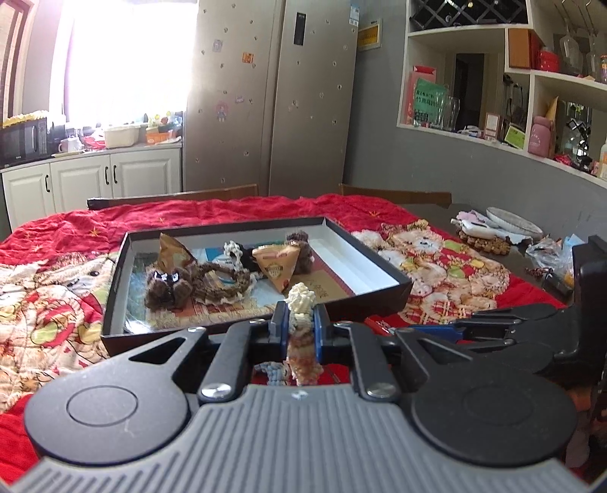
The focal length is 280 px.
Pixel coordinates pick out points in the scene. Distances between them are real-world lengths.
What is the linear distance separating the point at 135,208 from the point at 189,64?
3.092 ft

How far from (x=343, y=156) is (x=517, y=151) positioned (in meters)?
1.017

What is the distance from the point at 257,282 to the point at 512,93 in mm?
2446

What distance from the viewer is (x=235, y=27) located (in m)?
1.059

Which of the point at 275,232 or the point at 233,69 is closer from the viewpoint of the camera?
the point at 275,232

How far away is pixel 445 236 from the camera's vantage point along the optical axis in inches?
21.16

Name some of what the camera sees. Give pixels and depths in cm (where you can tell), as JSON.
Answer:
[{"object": "brown braided ring", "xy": [220, 283]}, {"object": "tan triangular packet", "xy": [279, 267], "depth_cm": 32.3}]

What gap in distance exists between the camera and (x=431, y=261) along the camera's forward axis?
1.463 ft

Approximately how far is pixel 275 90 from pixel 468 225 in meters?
1.136

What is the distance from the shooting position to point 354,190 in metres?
0.851

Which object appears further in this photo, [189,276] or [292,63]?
[292,63]

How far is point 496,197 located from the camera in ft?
2.839

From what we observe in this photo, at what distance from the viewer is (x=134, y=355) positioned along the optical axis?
0.070 meters

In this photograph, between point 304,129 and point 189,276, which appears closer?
point 189,276

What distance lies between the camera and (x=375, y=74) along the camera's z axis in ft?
4.468

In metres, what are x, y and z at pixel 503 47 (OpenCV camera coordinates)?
(0.887, -0.846, 0.763)

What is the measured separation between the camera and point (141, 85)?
1.595 meters

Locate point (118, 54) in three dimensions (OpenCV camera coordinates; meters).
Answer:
(-1.344, -1.376, 1.412)
